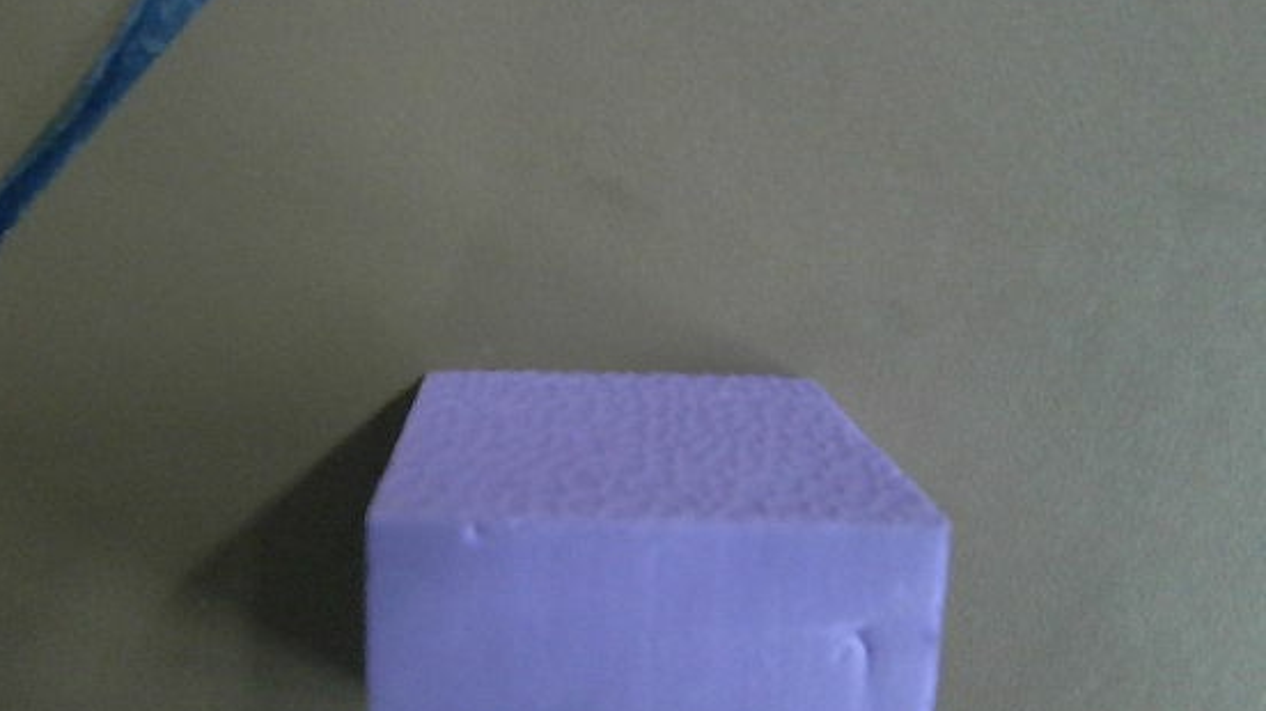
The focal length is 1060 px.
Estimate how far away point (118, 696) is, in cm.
17.9
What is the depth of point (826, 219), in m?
0.164
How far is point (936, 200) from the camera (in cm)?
16.3
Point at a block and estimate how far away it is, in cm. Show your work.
Location: (657, 588)
Edges: (370, 611), (941, 611)
Size in the image = 941 − 370 = 571 px
Actual size ≈ 6.2 cm
Depth = focal length × actual size ÷ size in the image = 1060 × 6.2 ÷ 571 = 11.5 cm
